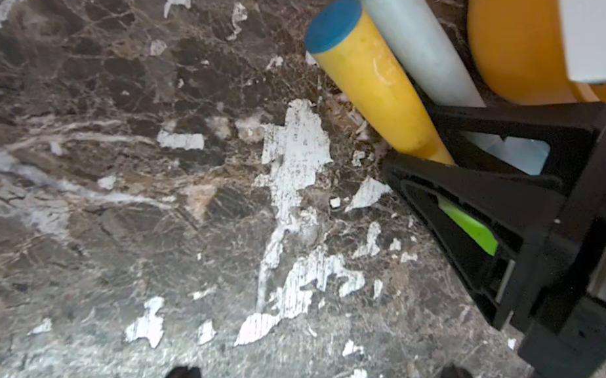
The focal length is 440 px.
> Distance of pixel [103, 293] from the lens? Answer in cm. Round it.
approx. 18 cm
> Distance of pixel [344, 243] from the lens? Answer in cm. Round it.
approx. 22 cm
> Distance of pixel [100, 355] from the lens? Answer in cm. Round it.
approx. 18 cm
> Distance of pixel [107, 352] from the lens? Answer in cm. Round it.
approx. 18 cm
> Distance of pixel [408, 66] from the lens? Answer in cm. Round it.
approx. 20 cm
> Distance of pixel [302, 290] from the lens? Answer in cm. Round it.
approx. 21 cm
